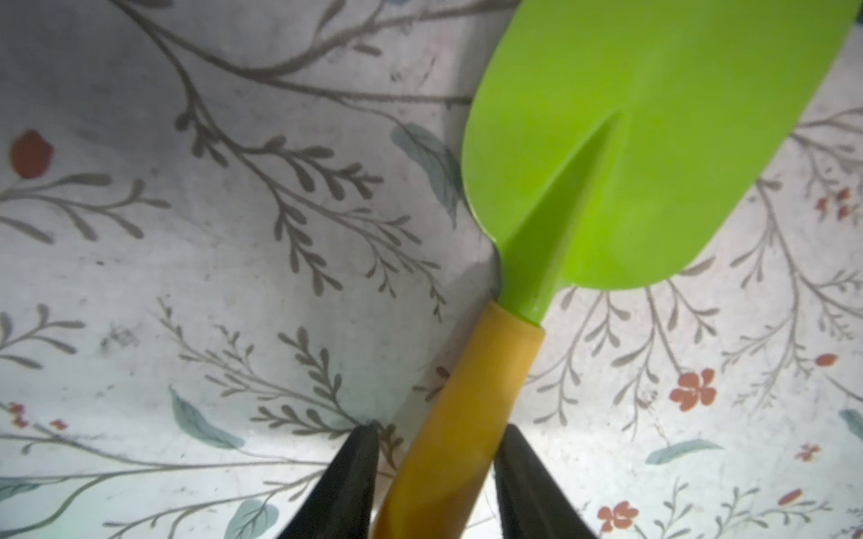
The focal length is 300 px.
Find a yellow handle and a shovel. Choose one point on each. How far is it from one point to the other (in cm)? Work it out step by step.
Yellow handle: pixel (436, 487), depth ≈ 7.8 cm
Shovel: pixel (639, 105), depth ≈ 7.1 cm
Gap across the image ≈ 10.1 cm
Depth gap = 7.8 - 7.1 = 0.7 cm
Straight-line distance = sqrt(gap across the image^2 + depth gap^2) = sqrt(10.1^2 + 0.7^2) = 10.1 cm
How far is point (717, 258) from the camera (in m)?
0.088
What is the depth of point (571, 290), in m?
0.089
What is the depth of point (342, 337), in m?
0.086
